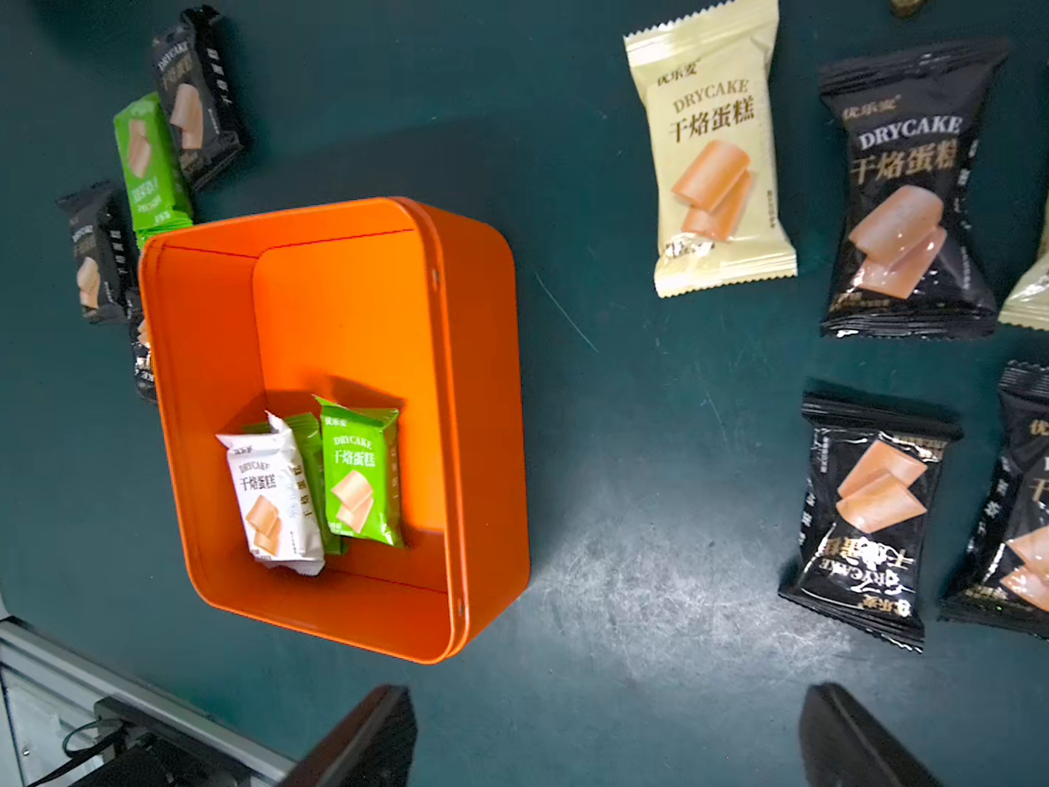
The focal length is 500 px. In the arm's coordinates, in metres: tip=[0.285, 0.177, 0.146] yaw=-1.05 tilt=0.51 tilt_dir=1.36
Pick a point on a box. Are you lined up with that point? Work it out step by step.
Box: pixel (485, 432)
Spot straight below the gripper: (722, 519)
Gap right in the image ~ -0.101 m
Gap up in the image ~ 0.036 m
Image right, in the arm's axes = (cos(yaw), sin(yaw)) = (cos(-1.05), sin(-1.05)) = (0.498, -0.867)
Image up, in the arm's axes = (-sin(yaw), cos(yaw)) = (0.867, 0.498)
Move = gap right * image right + gap up * image up = -0.101 * (0.498, -0.867) + 0.036 * (0.867, 0.498) = (-0.019, 0.105) m
New position = tip + move = (0.285, 0.177) + (-0.019, 0.105) = (0.266, 0.282) m
Length of the move = sqrt((-0.019)**2 + 0.105**2) = 0.107 m
Lined up (within 0.02 m)? 0.107 >= 0.02, so no
